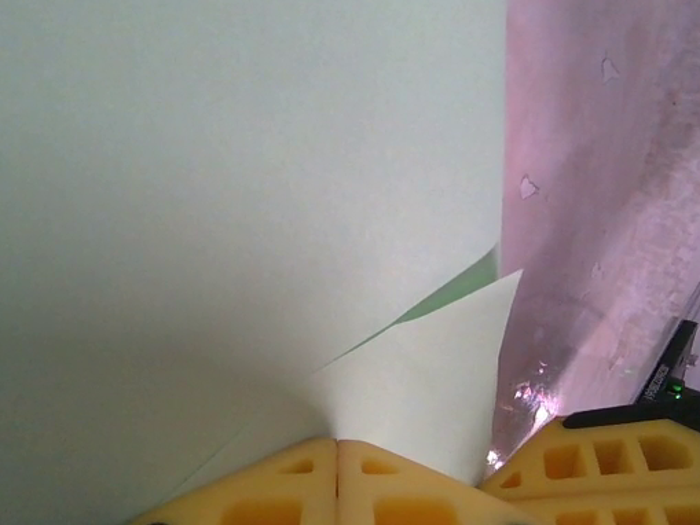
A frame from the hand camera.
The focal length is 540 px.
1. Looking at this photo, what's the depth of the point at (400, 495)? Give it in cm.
roughly 7.2 centimeters
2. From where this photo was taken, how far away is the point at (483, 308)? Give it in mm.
roughly 127 millimeters
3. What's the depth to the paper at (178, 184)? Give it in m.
roughly 0.059 meters
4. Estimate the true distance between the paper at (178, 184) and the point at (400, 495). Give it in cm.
roughly 4.9 centimeters
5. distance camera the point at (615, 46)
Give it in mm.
roughly 155 millimeters
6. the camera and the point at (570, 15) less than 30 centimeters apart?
yes
